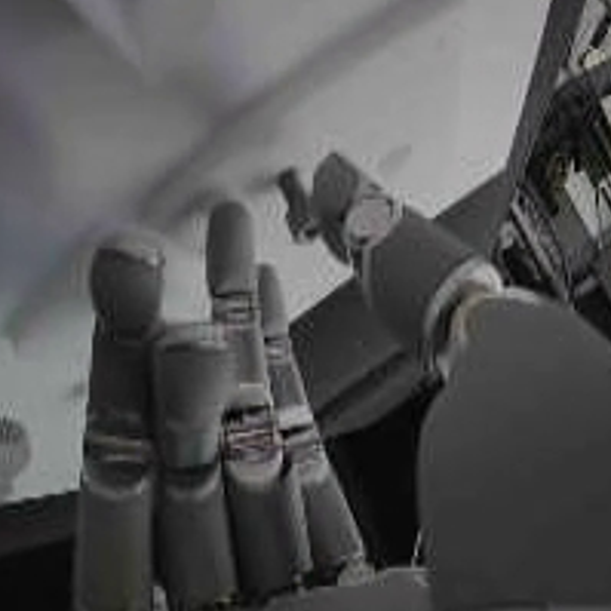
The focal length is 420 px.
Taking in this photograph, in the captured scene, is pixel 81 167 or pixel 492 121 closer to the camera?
pixel 81 167

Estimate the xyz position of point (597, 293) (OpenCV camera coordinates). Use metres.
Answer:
(0.820, -0.038, 0.972)

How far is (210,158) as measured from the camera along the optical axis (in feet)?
0.406

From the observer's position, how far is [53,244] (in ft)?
0.372

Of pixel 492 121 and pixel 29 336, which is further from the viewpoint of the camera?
pixel 492 121

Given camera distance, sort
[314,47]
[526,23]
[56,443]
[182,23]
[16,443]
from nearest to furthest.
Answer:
[182,23], [314,47], [526,23], [16,443], [56,443]

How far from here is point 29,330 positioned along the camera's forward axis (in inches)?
5.30

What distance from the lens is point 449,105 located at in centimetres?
15.8

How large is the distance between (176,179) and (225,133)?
0.063ft

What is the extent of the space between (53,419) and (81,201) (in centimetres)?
13.3

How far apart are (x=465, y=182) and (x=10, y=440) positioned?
0.270 meters

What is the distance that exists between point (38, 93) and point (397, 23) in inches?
3.79

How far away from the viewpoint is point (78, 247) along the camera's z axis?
12.1 centimetres

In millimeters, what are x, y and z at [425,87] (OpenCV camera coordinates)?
(43, -66, 141)

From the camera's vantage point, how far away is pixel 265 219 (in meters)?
0.162

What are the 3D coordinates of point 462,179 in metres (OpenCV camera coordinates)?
(0.092, -0.061, 0.228)

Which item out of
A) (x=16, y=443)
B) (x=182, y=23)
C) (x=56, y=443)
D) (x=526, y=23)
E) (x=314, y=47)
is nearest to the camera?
(x=182, y=23)

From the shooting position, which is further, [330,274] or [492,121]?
[330,274]

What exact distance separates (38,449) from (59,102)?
194 millimetres

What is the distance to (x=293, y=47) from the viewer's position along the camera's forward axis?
0.343 feet

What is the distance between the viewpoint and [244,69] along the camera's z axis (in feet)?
0.339

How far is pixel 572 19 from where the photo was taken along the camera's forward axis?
0.156 metres

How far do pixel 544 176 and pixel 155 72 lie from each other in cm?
119.5
